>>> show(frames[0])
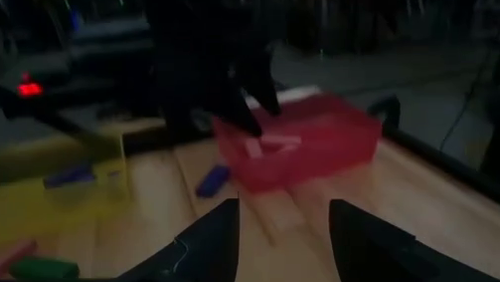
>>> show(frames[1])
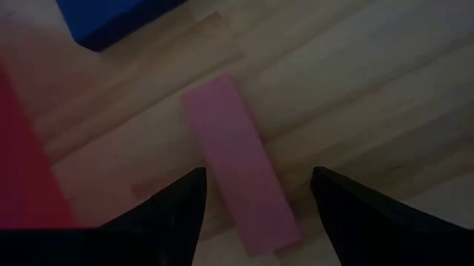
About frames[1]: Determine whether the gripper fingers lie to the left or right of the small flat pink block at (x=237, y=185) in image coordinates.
Right

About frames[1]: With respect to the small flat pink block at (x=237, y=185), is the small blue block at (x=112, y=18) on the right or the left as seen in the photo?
Left

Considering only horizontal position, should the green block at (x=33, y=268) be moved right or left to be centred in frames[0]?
Right

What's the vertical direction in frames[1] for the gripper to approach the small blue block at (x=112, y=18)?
Up

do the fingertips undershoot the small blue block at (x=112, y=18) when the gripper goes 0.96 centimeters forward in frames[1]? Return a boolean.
True

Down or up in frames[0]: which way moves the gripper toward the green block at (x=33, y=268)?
Down

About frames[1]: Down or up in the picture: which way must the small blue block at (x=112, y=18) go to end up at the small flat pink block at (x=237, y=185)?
Down

